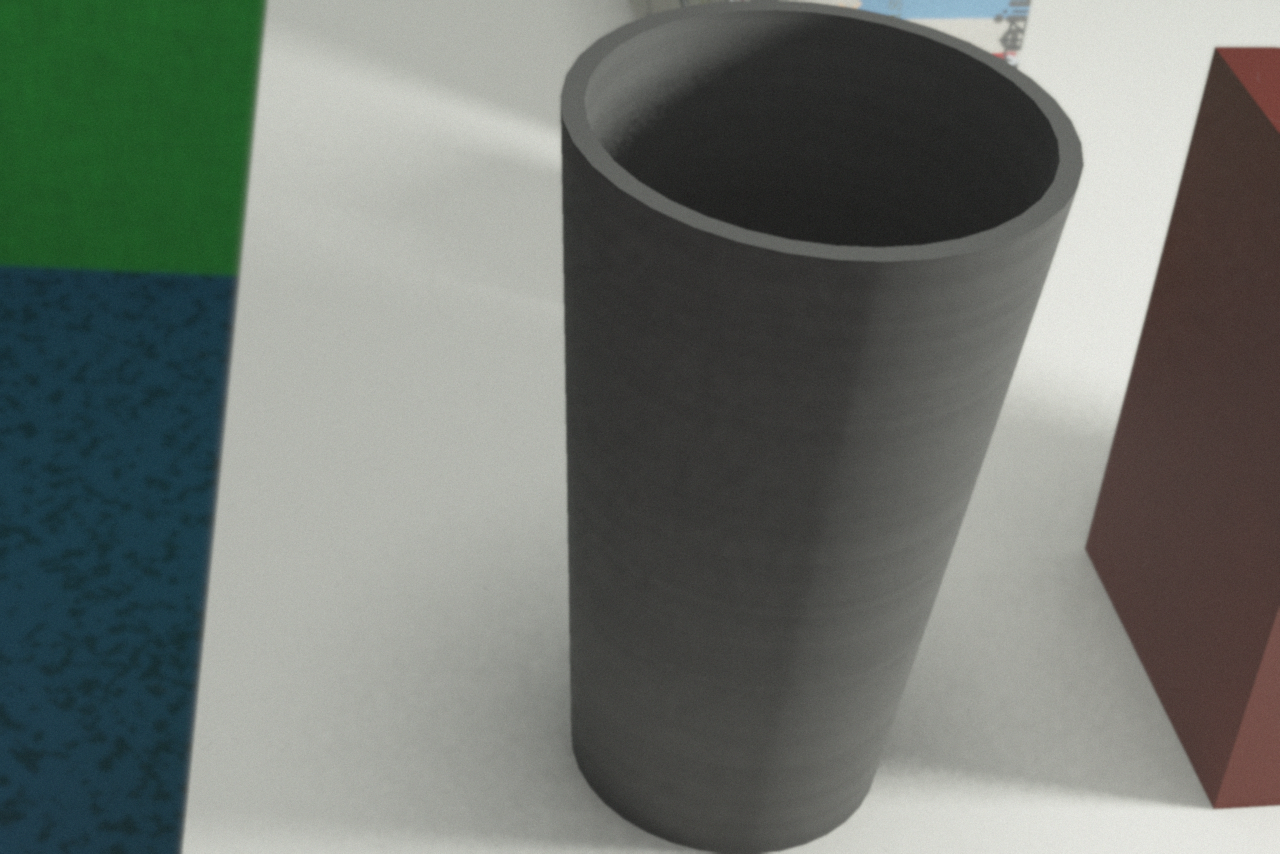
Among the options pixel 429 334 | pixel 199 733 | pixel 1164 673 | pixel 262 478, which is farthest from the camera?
pixel 429 334

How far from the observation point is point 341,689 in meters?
0.371

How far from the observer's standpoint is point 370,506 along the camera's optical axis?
1.335ft

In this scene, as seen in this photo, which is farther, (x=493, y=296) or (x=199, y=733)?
(x=493, y=296)

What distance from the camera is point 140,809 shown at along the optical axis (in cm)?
90.6

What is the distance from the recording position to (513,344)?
17.68 inches

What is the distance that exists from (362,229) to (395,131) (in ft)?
0.128

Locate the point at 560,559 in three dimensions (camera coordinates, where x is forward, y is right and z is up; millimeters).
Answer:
(401, -13, -21)

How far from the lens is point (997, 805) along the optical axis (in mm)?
364

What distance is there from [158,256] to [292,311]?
0.758m

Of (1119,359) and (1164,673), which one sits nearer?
(1164,673)

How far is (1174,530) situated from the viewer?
1.245 ft

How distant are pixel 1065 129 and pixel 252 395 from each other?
0.561 feet

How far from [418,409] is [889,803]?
0.116 metres

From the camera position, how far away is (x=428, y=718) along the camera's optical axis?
1.206 feet

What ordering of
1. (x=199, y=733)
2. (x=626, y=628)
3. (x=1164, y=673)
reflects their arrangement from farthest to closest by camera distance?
(x=1164, y=673) > (x=199, y=733) > (x=626, y=628)

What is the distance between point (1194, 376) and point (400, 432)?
13.5cm

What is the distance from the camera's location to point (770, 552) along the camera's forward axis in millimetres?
312

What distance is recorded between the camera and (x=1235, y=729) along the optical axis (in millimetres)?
360

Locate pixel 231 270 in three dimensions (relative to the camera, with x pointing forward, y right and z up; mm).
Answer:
(1195, -197, 75)

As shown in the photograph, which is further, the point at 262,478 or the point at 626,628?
the point at 262,478

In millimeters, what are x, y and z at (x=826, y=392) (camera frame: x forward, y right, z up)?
(294, 22, 4)

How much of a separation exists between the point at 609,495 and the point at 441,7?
0.259 meters
